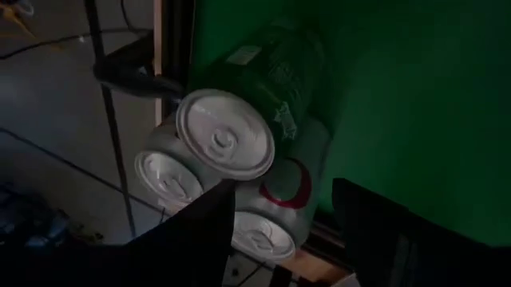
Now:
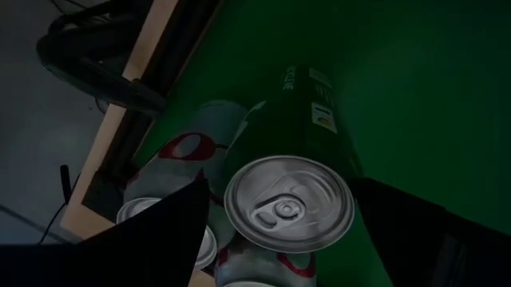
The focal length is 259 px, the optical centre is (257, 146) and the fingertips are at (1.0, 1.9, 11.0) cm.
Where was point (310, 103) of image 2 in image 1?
[242, 46]
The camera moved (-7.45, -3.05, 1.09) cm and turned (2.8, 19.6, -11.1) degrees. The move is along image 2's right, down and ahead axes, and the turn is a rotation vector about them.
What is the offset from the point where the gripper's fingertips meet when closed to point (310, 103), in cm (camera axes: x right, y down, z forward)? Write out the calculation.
Match in image 1: (242, 46)
Lens distortion: small
With the camera's turn undone = (242, 46) rotated by (-2.8, -19.6, 11.1) degrees = (170, 44)
Disparity in x = 170 − 310 = -140 px
Pixels from centre = 170 − 257 = -87 px
Depth = (focal length × move right − pixels from centre × move ahead) ÷ disparity = (259 × (-7.45) − (-87) × 1.09) ÷ (-140) = (-1929.55 − (-94.83)) ÷ (-140) = -1834.72 ÷ (-140) = 13.1 cm
Right of the camera = (x − centre x) × depth ÷ focal length = (310 − 257) × 13.1 ÷ 259 = 2.7 cm
Down from the camera = (y − centre y) × depth ÷ focal length = (103 − 146) × 13.1 ÷ 259 = -2.2 cm
From the fingertips = (right, down, depth) − fingertips = (2.7, -2.2, 13.1) − (1.0, 1.9, 11.0) = (1.7, -4.1, 2.1) cm
Would closing now pinch that exact spot? no
